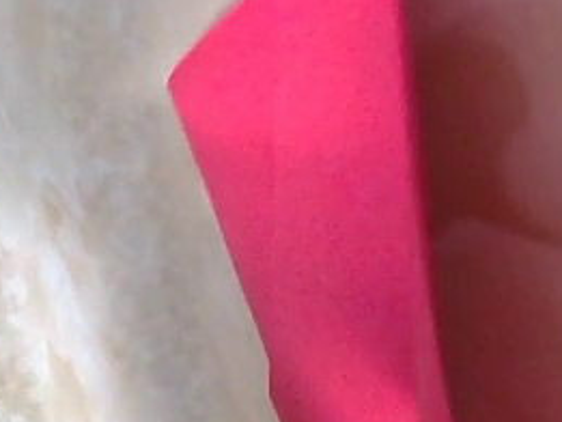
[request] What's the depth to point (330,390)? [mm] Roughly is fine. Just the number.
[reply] 135
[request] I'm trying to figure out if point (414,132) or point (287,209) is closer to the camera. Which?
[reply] point (414,132)
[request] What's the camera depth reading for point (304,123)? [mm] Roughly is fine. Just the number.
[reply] 126
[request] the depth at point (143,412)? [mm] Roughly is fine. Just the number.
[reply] 216
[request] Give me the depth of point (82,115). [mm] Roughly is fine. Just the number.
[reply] 207
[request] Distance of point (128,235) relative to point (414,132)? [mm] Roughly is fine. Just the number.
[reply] 105
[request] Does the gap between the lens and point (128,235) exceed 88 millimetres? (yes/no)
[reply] yes
